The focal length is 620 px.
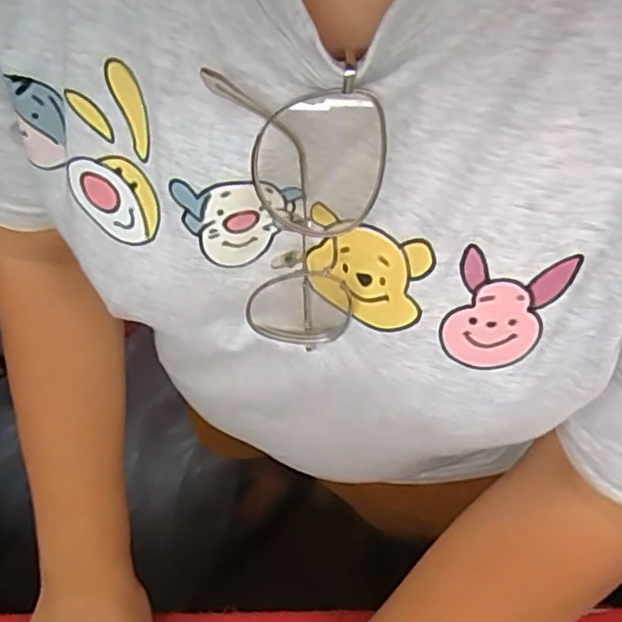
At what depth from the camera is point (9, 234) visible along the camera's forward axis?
1.287 feet

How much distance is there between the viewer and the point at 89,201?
0.900 ft

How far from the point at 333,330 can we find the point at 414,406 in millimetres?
49

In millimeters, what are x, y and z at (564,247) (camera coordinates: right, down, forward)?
(86, -21, 210)

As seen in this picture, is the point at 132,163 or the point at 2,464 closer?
the point at 132,163

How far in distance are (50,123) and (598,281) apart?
0.232m

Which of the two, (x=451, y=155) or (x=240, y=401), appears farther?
(x=240, y=401)

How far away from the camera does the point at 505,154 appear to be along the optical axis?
7.54 inches

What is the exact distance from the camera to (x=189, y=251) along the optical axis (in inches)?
10.54

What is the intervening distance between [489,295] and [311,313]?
0.282 feet

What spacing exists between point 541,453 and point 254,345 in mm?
167

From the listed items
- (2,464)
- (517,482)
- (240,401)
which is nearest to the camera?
(517,482)

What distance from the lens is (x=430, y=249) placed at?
0.221 metres

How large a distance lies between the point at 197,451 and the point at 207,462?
42 mm

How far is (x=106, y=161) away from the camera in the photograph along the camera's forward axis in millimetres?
258

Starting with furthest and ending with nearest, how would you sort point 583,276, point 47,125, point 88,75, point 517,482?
1. point 517,482
2. point 47,125
3. point 88,75
4. point 583,276

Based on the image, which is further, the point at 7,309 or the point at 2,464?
the point at 2,464

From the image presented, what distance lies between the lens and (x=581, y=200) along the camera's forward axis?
0.652 feet

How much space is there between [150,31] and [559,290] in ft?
0.555

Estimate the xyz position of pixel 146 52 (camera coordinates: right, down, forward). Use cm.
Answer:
(-5.8, -9.1, 21.9)

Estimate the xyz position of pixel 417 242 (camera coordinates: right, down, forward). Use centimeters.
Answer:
(3.9, -2.5, 22.5)

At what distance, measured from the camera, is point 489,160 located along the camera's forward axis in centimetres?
19.5

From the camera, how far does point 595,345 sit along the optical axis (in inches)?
8.99
